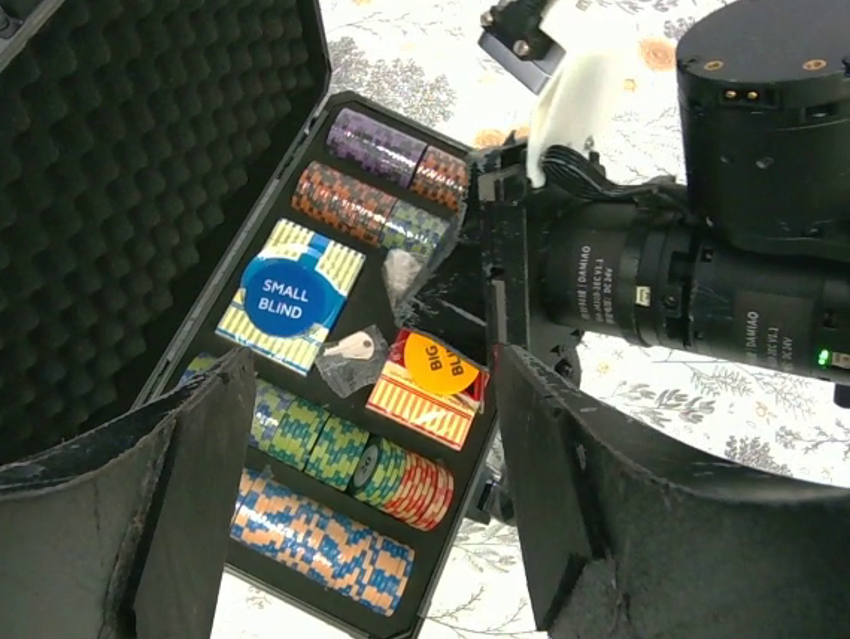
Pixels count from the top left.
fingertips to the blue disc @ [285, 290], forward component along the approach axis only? 6 inches or so.
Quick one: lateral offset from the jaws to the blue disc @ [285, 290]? Roughly 2 inches left for the blue disc @ [285, 290].
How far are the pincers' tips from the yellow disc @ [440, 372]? The yellow disc @ [440, 372] is 9 inches away.
